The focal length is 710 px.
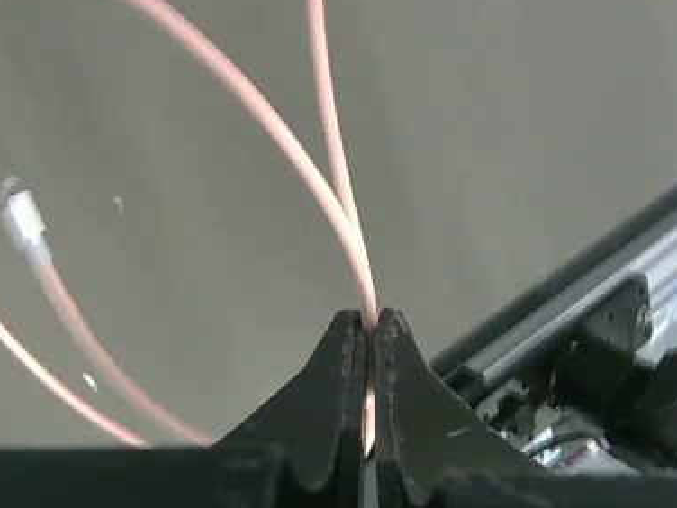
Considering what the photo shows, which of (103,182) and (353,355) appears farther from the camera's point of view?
(103,182)

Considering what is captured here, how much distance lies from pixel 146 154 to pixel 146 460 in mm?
311

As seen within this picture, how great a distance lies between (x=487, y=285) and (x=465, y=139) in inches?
4.26

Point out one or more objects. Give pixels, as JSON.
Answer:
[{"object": "pink cable", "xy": [323, 74]}]

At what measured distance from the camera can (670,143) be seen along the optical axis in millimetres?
554

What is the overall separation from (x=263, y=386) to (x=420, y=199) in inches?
5.70

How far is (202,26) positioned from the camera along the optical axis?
1.070 ft

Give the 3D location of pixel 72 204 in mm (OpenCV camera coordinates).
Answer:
(-119, -22, 319)

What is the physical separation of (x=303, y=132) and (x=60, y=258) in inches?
5.33

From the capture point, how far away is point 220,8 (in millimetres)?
329

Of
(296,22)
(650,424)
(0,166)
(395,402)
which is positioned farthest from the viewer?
(650,424)

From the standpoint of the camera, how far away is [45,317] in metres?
0.328

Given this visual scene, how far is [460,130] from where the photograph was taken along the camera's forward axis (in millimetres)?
429

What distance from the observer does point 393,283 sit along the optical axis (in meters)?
0.436

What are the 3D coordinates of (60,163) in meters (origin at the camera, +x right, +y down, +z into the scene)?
(-0.122, -0.040, 0.311)

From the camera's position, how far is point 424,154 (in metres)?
0.419

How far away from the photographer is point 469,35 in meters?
0.411

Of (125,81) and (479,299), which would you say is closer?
(125,81)
